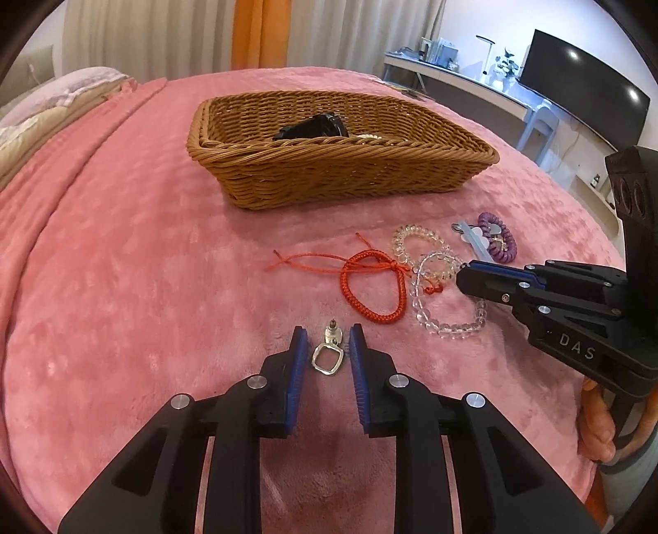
1. Of the two, the point at [394, 371] and the point at [429, 365], which one is farther back?
the point at [429, 365]
2. Range to the point at [232, 399]? A rough figure will do. Spell it out.
sixty-eight millimetres
3. What's the camera depth reading for the point at [176, 317]? A rough figure will do. Spell it out.
one hundred seventeen millimetres
4. Checking: how far is the point at [148, 283] from my camera right now? A rough figure will do. Spell it out.
one hundred twenty-six millimetres
5. Could you tell me how far apart the point at [340, 132] and the point at [176, 317] really are? A rough figure will do. Spell it out.
one hundred seventy-three millimetres
6. i need the depth for the point at [340, 132]
A rough figure will do. Spell it out.
one hundred seventy-eight millimetres
7. Say how far the point at [429, 365] is from the point at [148, 283]. A rough figure will do. Spell it out.
one hundred sixty-seven millimetres
